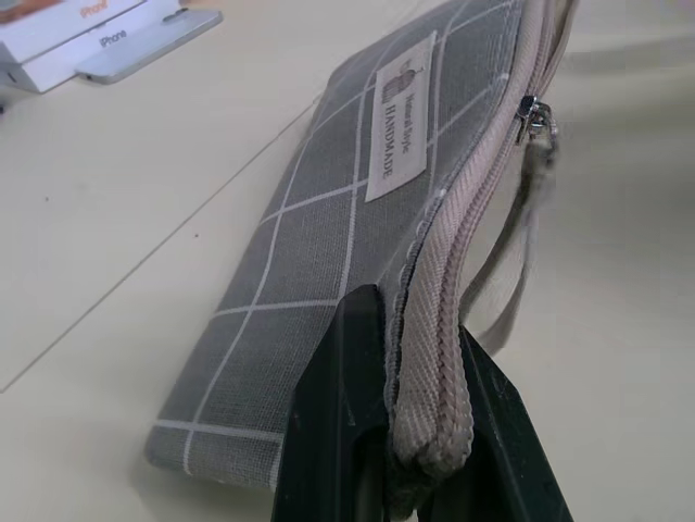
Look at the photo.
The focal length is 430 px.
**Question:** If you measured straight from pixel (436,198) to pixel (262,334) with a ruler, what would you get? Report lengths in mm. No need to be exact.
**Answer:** Approx. 74mm

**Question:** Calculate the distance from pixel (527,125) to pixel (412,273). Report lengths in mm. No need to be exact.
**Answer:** Approx. 49mm

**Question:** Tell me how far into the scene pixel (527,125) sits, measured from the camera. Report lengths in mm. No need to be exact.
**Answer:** Approx. 93mm

